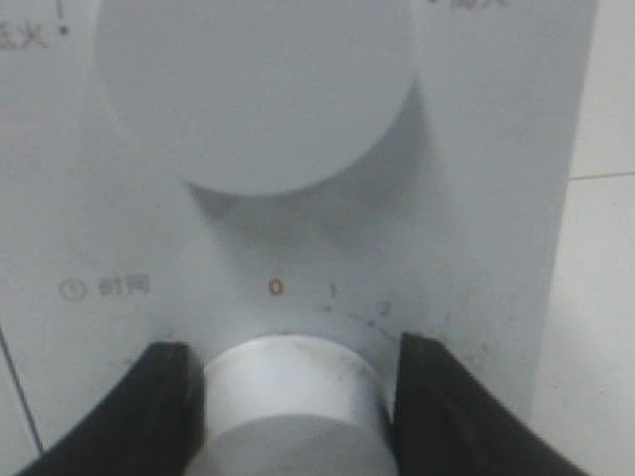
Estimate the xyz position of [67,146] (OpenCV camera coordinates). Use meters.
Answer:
(-0.036, -0.013, 0.100)

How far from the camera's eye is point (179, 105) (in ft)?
0.270

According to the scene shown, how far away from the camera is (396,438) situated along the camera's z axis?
0.117 meters

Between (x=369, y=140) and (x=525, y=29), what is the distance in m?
0.032

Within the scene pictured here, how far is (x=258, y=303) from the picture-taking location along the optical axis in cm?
11.7

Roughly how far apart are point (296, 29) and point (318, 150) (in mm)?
16

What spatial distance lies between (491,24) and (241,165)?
0.140ft

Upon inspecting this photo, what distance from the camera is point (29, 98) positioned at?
95mm

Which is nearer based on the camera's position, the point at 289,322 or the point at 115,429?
the point at 115,429

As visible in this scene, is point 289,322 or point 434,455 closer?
point 434,455

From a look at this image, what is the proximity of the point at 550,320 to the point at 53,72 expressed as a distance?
0.286 m

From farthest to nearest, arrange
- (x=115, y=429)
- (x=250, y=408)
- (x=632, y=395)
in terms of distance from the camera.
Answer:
1. (x=632, y=395)
2. (x=250, y=408)
3. (x=115, y=429)

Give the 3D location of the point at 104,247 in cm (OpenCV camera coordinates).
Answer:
(-3.3, 0.1, 10.8)

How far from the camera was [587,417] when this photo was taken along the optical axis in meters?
0.284

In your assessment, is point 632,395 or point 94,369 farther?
point 632,395

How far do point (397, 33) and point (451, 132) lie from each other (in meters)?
0.030

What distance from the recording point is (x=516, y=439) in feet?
0.285

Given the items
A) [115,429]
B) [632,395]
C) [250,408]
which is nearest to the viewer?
[115,429]

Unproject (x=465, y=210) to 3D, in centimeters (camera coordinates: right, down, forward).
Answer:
(2.4, -0.5, 11.6)

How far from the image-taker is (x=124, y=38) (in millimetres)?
77

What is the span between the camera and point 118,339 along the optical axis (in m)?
0.118

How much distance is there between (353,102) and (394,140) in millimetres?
24

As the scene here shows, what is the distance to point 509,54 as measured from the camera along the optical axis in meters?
0.104
